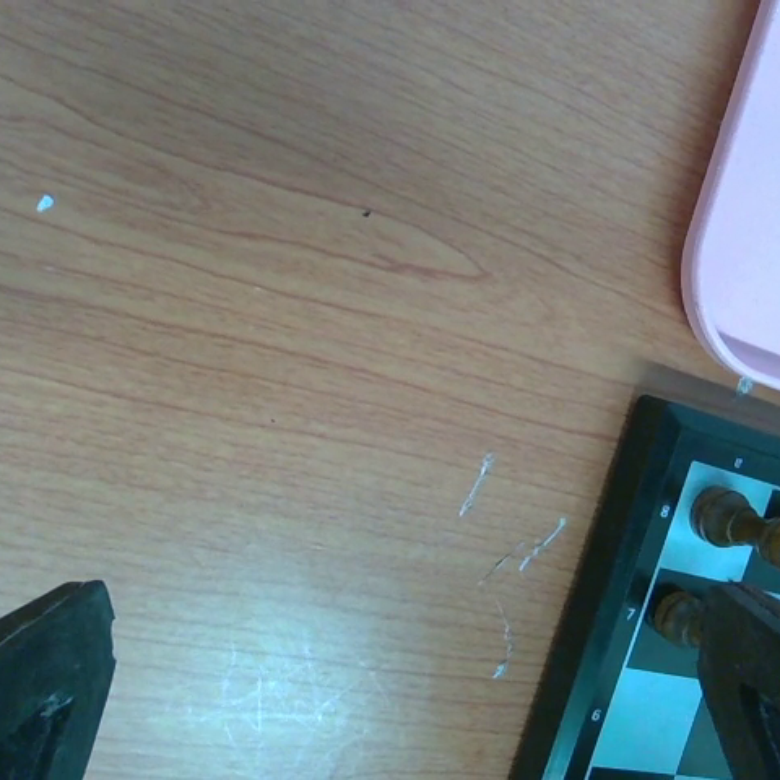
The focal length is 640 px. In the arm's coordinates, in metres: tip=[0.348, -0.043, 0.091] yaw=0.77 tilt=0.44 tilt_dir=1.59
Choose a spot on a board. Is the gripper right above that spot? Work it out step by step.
Board: at (619, 714)
Where the gripper would land: (317, 491)
Error right in the picture ≈ 0.086 m
Error up in the picture ≈ -0.072 m
Picture right, in the arm's axes = (cos(yaw), sin(yaw)) = (cos(0.77), sin(0.77)) = (0.718, 0.696)
Picture up, in the arm's axes = (-sin(yaw), cos(yaw)) = (-0.696, 0.718)
Move = error right × picture right + error up × picture up = 0.086 × (0.718, 0.696) + (-0.072) × (-0.696, 0.718) = (0.112, 0.008) m
New position = tip + move = (0.348, -0.043) + (0.112, 0.008) = (0.460, -0.035) m
Distance to move = √(0.112² + 0.008²) = 0.112 m
Lined up (within 0.02 m)? 0.112 ≥ 0.02, so no
